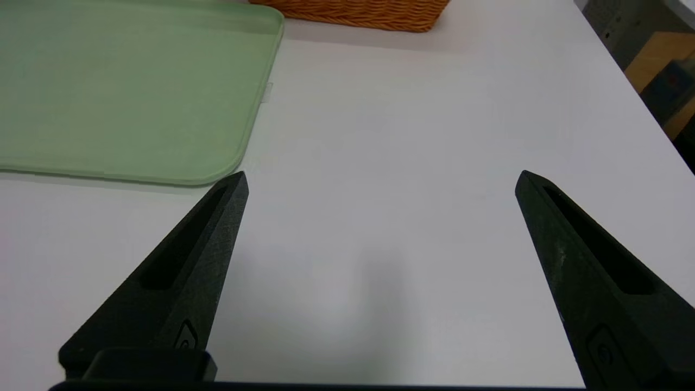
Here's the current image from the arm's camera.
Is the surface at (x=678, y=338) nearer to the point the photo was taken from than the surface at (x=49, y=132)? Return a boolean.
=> true
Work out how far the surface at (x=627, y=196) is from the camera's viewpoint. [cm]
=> Estimated at 29.5 cm.
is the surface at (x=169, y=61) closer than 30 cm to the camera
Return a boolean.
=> false
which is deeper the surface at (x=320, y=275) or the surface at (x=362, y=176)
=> The surface at (x=362, y=176) is deeper.
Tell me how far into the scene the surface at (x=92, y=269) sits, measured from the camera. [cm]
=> Somewhere near 22.5 cm.
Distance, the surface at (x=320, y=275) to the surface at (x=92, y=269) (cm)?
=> They're about 14.7 cm apart.
